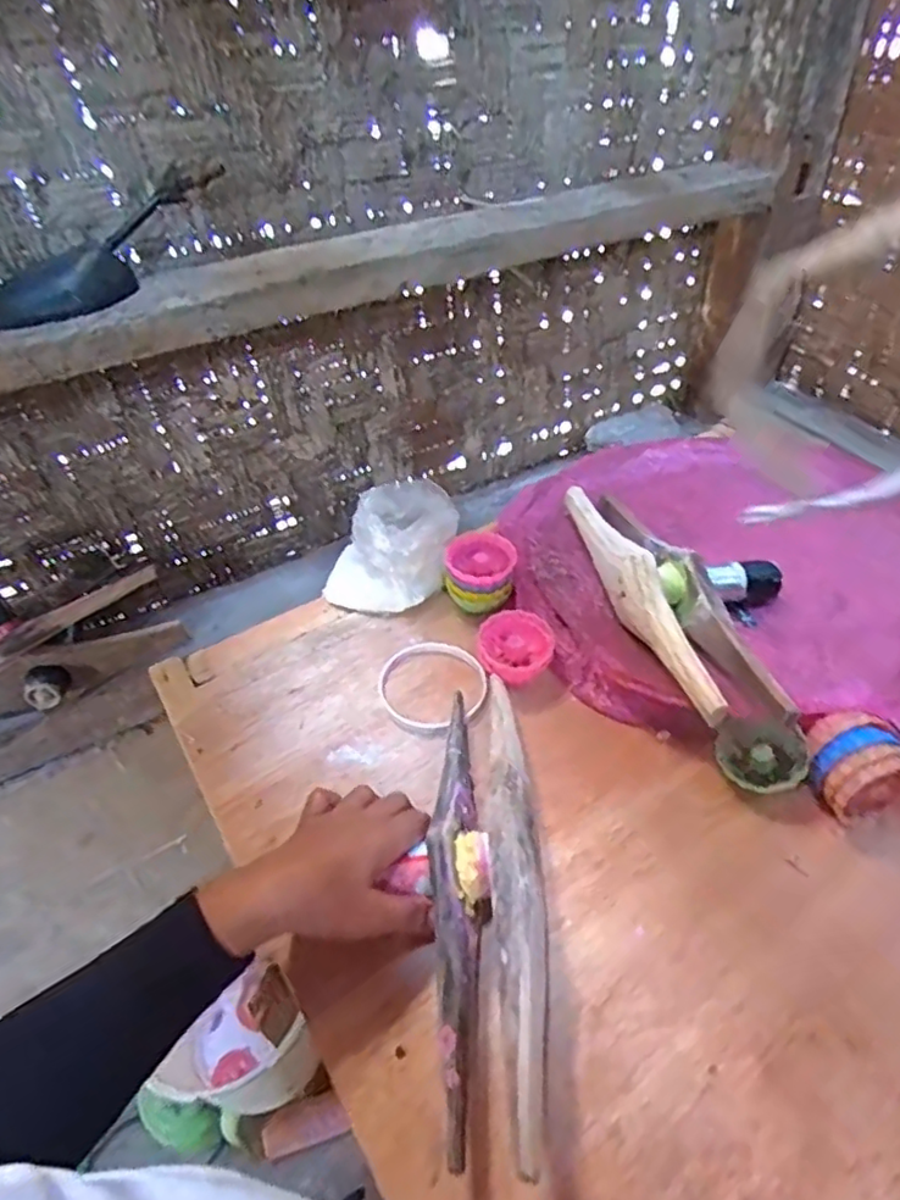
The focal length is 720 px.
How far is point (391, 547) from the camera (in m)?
0.646
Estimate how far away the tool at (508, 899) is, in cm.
45.7
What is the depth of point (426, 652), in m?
0.606
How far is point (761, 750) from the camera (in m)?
0.511
